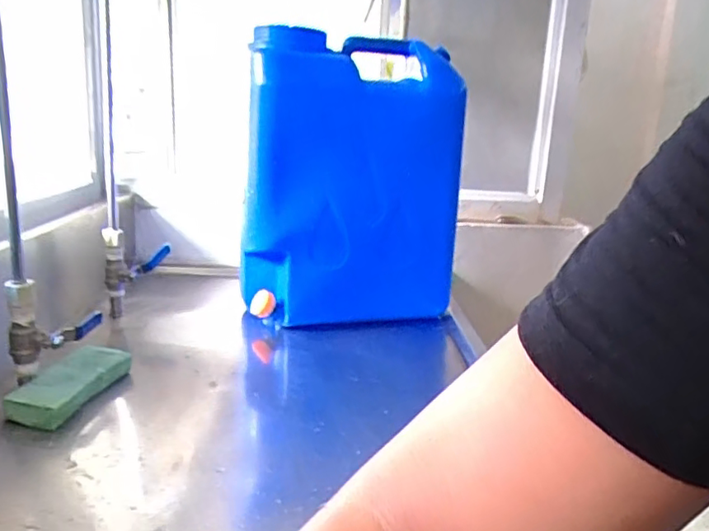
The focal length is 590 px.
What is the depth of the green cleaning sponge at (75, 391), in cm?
65.2
